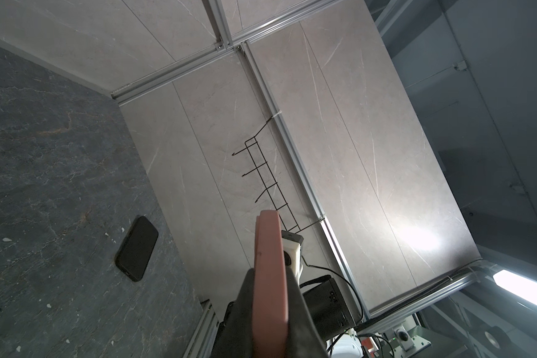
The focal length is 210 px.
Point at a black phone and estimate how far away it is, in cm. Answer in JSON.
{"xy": [132, 259], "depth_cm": 46.6}
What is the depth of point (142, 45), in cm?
58.5
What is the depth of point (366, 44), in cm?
74.4
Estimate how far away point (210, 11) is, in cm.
58.1
